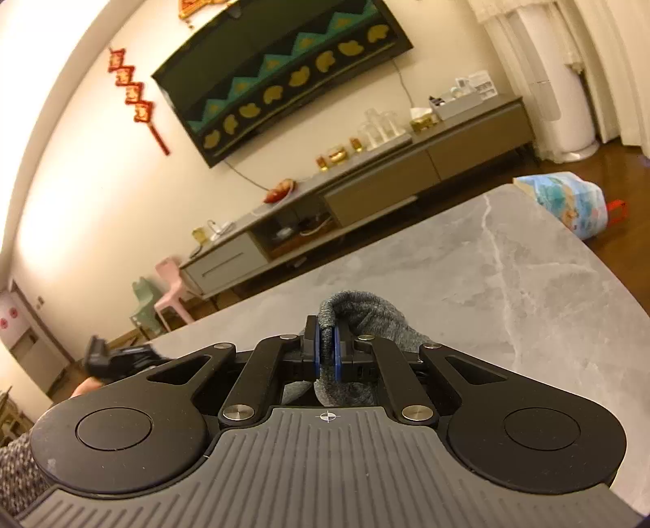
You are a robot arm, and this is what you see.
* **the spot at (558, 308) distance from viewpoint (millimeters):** 249
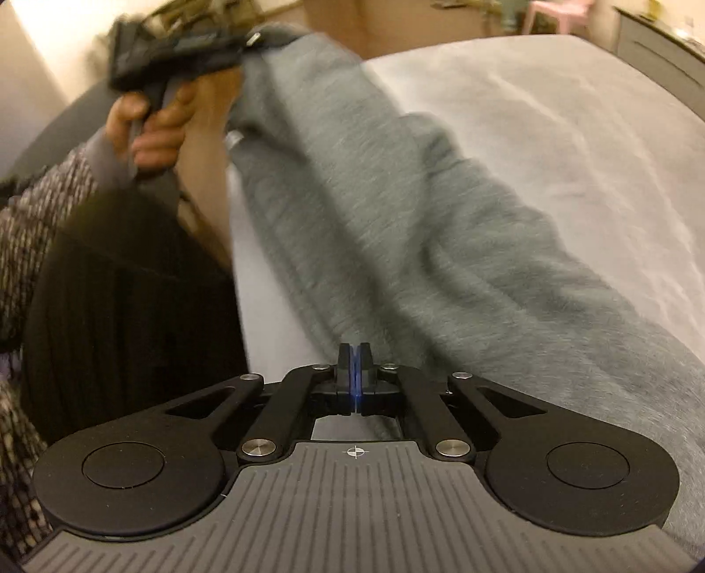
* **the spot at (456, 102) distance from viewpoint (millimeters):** 323
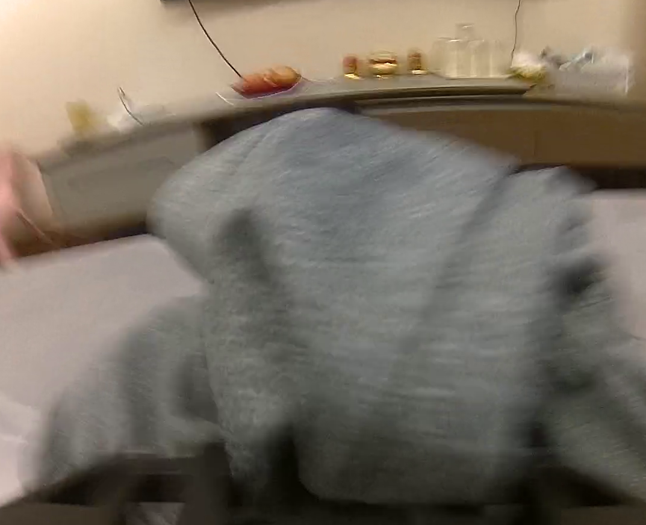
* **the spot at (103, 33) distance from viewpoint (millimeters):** 1329
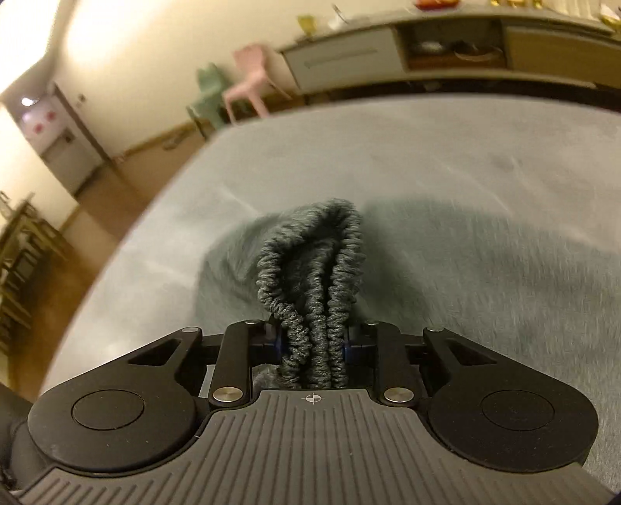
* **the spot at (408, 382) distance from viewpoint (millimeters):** 63
